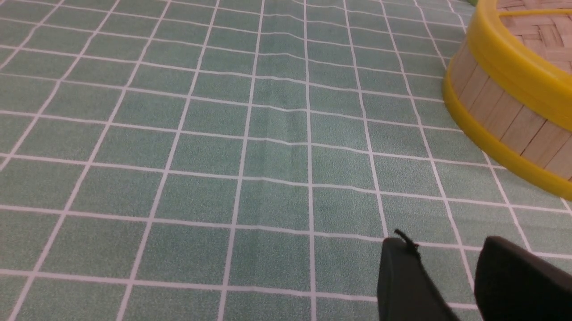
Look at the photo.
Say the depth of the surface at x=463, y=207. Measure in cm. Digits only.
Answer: 28.3
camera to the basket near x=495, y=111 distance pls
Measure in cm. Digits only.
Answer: 30.5
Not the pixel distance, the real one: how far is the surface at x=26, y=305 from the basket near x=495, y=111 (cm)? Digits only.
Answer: 32.0
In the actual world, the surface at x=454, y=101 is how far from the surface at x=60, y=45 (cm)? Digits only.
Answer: 33.5
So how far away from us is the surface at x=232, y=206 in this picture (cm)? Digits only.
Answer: 25.0
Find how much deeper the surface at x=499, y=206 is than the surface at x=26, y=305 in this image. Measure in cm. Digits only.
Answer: 9.7
